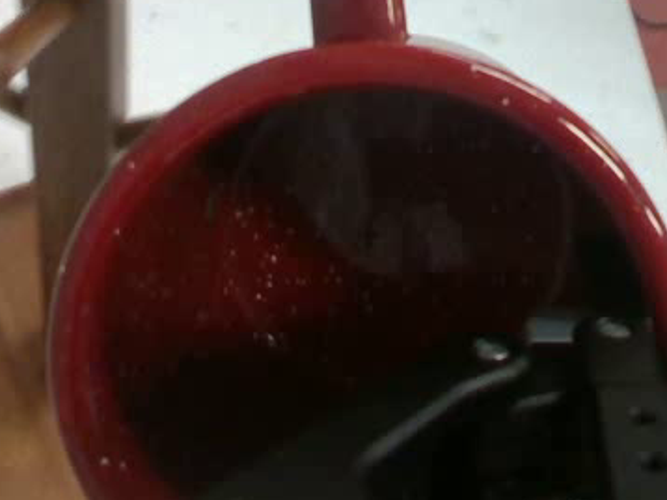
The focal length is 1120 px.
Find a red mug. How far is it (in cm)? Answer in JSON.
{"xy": [369, 196], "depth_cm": 19.9}
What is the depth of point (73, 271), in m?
0.154
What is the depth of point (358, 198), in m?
0.199
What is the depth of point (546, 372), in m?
0.140
